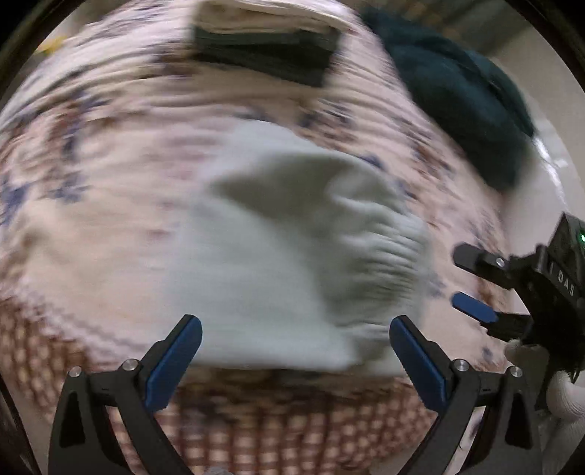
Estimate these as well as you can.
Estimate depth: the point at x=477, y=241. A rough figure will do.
50 centimetres.
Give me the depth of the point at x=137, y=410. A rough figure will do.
4 centimetres.
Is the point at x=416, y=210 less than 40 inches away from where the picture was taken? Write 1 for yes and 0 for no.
1
